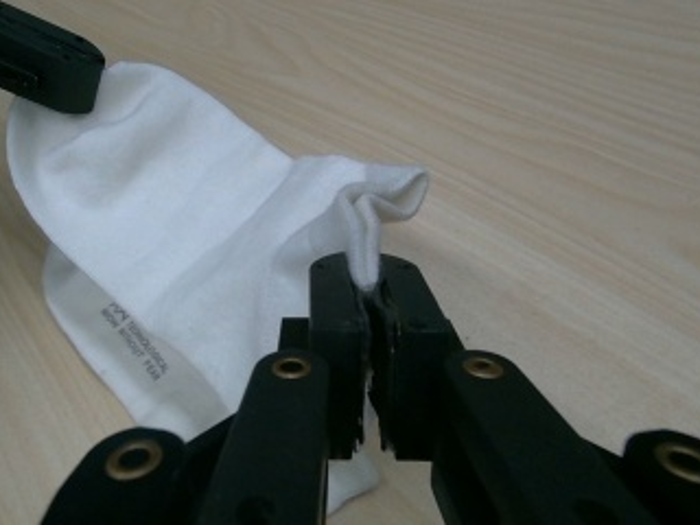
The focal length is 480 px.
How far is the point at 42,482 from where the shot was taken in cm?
16.0

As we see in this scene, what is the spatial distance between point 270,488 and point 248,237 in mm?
108

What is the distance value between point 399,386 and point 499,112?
0.20 m

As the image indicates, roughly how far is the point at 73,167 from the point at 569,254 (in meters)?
0.19

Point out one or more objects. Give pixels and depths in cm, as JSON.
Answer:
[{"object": "printed label", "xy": [130, 337], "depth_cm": 18.8}, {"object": "sock", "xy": [184, 252], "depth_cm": 15.9}]

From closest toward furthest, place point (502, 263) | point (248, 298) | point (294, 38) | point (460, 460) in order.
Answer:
point (460, 460) < point (248, 298) < point (502, 263) < point (294, 38)

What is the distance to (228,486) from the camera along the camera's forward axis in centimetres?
4.8

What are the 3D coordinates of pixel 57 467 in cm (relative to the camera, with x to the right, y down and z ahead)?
(-10.5, 7.3, 16.2)

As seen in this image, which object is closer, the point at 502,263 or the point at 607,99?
the point at 502,263

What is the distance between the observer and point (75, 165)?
16.9 centimetres

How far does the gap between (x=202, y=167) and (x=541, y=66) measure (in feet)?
0.60

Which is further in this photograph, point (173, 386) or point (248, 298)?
point (173, 386)

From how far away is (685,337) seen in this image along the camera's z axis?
0.17 m

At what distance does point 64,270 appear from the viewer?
8.27 inches

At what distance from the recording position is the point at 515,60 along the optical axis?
25.6 centimetres

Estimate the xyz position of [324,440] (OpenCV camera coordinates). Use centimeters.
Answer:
(-0.3, 2.1, 5.6)

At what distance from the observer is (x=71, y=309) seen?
198mm

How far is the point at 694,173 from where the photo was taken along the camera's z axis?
20.5 centimetres
